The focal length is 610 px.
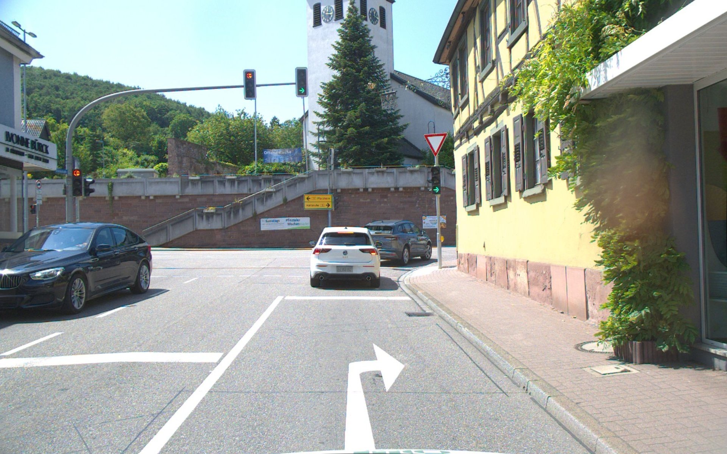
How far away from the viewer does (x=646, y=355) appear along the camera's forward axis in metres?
5.88

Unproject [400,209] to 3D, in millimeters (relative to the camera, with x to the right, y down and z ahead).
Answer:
(2270, -969, 44058)

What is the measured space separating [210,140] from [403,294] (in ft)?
177

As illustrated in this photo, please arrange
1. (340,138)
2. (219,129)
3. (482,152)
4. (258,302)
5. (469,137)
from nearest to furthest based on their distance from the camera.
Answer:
(258,302)
(482,152)
(469,137)
(340,138)
(219,129)

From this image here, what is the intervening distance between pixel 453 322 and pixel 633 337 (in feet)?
12.2

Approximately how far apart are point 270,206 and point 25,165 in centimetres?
2482

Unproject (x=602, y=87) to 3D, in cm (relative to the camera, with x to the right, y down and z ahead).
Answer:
(234, -130, 613)

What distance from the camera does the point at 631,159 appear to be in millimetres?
6188

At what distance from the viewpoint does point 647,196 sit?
613cm

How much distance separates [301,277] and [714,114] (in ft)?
42.8

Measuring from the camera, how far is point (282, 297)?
1276 cm

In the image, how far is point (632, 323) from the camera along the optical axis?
19.4 feet

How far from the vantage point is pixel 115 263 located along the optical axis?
1215cm

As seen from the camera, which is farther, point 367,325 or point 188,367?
point 367,325

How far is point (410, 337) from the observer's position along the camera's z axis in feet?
27.6

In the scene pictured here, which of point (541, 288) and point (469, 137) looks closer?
point (541, 288)

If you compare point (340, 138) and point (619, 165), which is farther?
point (340, 138)

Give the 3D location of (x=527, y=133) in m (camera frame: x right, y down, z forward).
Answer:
(2.91, -1.58, 11.26)

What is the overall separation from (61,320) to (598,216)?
853cm

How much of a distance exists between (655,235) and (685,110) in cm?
120

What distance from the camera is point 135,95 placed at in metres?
22.6

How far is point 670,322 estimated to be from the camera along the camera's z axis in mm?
5889

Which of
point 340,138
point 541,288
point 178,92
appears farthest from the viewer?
point 340,138
